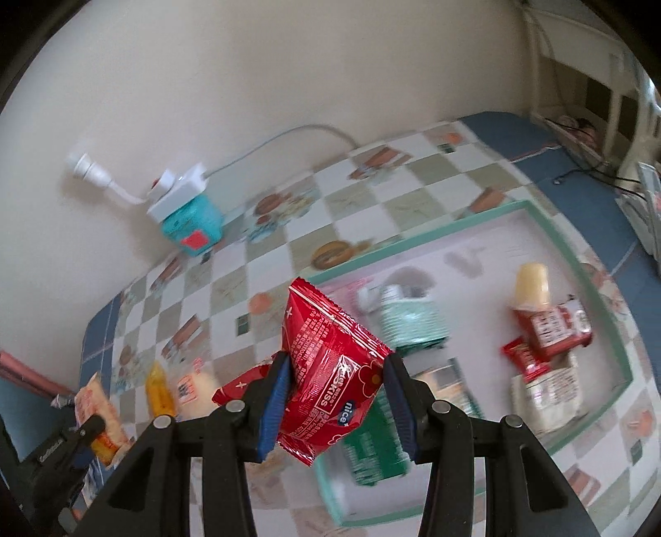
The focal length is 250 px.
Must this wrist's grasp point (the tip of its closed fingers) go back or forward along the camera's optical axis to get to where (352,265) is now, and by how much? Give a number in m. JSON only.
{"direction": "forward", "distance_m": 0.123}

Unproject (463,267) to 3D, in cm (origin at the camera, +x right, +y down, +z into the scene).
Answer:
(13.2, -2.4, 23.6)

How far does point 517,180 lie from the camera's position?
10.34 inches

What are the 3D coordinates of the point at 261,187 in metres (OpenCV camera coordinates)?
(-0.131, -0.186, 0.415)

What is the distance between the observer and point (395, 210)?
30.4 cm

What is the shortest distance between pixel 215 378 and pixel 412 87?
21.24 inches

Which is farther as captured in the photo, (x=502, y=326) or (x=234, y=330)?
(x=234, y=330)

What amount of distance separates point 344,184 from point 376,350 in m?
0.30

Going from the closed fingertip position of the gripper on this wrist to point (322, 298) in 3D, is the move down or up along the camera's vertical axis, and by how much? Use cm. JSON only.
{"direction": "up", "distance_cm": 3.3}

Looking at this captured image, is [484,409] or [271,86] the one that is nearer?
[484,409]

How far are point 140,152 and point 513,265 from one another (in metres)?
0.54

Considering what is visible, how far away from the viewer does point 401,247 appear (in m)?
0.25

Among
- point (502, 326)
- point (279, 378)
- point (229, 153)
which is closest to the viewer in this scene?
point (279, 378)

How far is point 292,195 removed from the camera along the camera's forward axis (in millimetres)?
386

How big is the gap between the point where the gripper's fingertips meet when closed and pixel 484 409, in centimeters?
14.5

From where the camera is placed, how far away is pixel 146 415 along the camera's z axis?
0.901 ft

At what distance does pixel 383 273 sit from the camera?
10.28 inches

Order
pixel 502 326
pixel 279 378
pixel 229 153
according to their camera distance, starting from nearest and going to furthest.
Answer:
pixel 279 378
pixel 502 326
pixel 229 153

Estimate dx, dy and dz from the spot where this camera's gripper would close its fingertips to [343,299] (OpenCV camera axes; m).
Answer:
(0.006, -0.030, 0.091)

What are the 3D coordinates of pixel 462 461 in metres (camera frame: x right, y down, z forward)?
(0.034, 0.045, 0.050)

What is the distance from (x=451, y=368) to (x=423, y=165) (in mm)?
291

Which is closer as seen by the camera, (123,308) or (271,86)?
(271,86)

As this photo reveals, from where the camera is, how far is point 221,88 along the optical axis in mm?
254

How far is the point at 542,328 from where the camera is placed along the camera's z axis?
157 mm

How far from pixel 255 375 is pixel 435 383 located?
0.13 meters

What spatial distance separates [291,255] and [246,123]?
22.9 cm

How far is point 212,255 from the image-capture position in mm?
387
